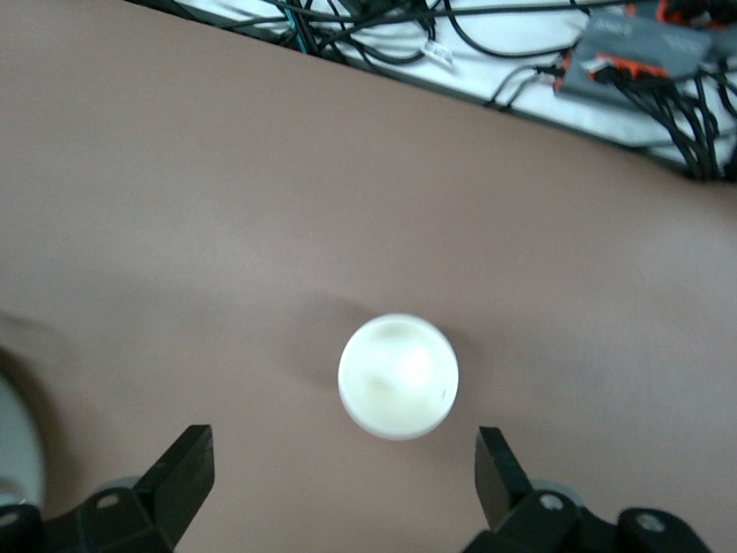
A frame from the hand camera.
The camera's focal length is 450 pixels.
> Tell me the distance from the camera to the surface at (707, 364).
14.5 inches
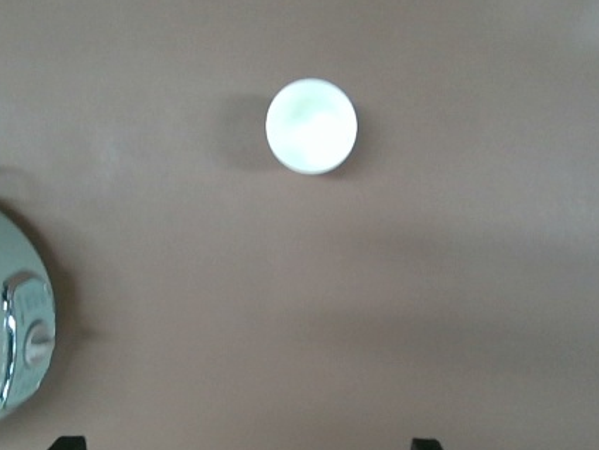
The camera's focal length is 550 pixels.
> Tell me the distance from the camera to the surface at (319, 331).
22.3 inches
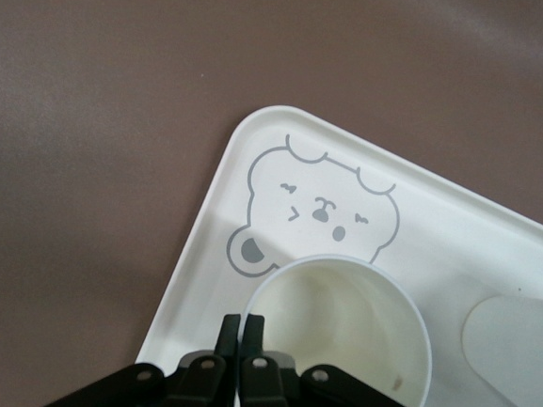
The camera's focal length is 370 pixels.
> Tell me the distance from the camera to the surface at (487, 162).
9.9 inches
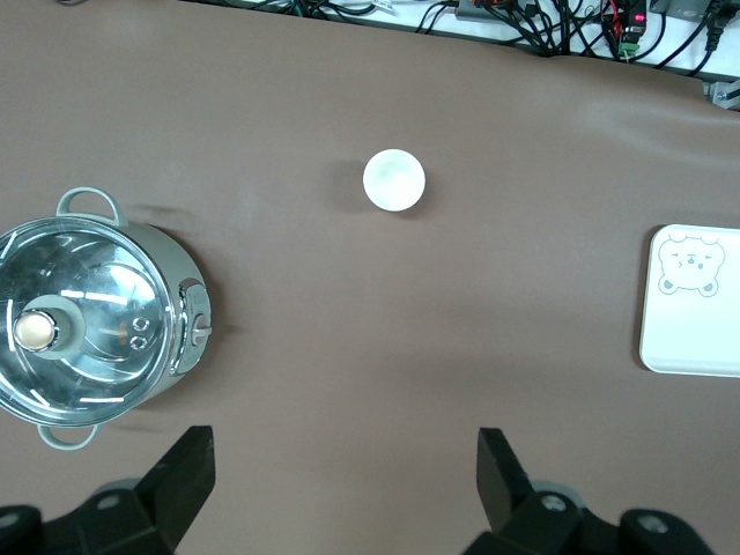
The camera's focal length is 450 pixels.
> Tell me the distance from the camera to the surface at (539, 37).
24.8 inches
